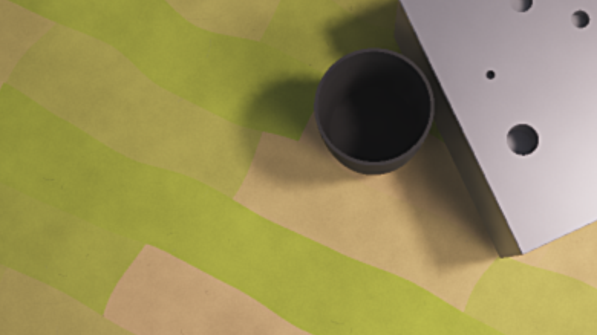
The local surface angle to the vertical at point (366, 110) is 90 deg.
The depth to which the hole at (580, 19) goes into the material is 6 mm.
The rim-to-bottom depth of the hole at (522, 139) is 15 mm.
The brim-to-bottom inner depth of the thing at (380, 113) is 52 mm.
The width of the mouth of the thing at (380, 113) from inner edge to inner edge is 52 mm.
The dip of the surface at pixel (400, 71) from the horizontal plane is 88 deg.
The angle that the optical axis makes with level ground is 80 deg.
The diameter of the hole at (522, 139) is 15 mm.
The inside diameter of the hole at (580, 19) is 9 mm.
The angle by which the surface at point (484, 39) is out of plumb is 90 deg.
